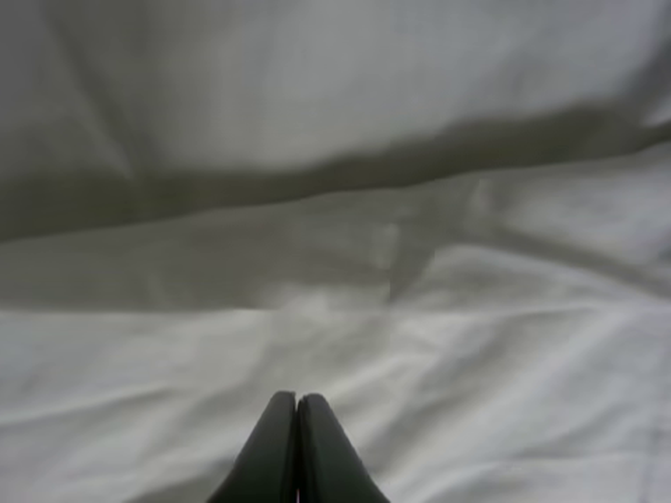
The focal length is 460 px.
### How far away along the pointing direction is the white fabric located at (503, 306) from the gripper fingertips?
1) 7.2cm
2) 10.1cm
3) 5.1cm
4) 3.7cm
4

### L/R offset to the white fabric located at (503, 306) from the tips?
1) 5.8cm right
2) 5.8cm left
1

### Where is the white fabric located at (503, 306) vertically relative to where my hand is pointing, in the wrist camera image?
0.5cm up

